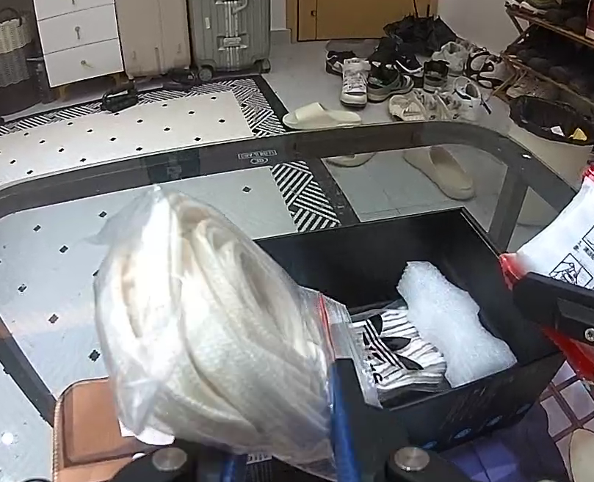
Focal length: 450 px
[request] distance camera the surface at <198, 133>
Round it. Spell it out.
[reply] one hundred forty-five centimetres
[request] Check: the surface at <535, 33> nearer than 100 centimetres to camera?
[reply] no
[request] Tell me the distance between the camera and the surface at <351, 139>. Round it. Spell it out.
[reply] fifty-two centimetres
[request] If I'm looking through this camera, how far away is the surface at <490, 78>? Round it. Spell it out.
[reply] one hundred eighty-two centimetres
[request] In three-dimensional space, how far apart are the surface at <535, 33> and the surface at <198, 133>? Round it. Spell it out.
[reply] one hundred forty-five centimetres
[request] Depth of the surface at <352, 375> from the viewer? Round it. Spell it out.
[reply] eleven centimetres
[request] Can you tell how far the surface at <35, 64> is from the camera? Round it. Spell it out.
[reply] one hundred sixty-three centimetres
